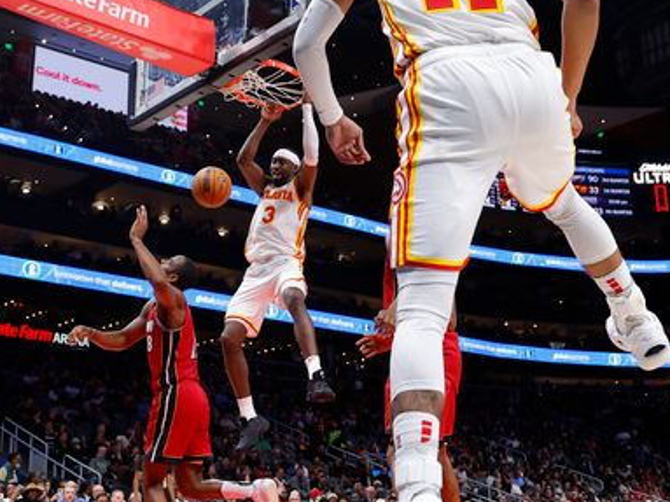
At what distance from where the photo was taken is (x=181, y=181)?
24063 mm

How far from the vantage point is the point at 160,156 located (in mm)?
24023

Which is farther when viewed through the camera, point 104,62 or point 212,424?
point 104,62

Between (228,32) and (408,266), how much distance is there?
696 cm

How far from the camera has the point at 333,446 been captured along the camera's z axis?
20.3 meters

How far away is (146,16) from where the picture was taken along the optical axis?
29.0 ft

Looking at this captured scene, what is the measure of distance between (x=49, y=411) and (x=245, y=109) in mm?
12193

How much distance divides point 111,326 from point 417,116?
24.4m

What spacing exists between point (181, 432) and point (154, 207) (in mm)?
21441

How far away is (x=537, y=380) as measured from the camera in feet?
105

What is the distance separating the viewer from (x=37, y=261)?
21153 millimetres

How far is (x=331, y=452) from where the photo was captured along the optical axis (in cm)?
2031

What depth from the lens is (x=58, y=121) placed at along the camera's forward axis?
913 inches

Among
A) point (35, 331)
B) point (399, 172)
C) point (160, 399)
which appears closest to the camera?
point (399, 172)

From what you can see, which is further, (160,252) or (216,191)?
(160,252)

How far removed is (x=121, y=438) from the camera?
16407 millimetres

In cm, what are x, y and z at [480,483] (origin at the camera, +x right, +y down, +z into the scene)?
(294, 471, 1890)

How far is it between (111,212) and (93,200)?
288 cm

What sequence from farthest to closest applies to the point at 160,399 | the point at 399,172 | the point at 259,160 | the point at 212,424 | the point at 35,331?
the point at 259,160 > the point at 35,331 > the point at 212,424 > the point at 160,399 > the point at 399,172

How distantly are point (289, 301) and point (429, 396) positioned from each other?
147 inches

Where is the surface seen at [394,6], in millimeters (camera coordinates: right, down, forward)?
(151, -620, 2358)

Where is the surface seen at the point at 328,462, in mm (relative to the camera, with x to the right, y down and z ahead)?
(-142, 4455, 19714)
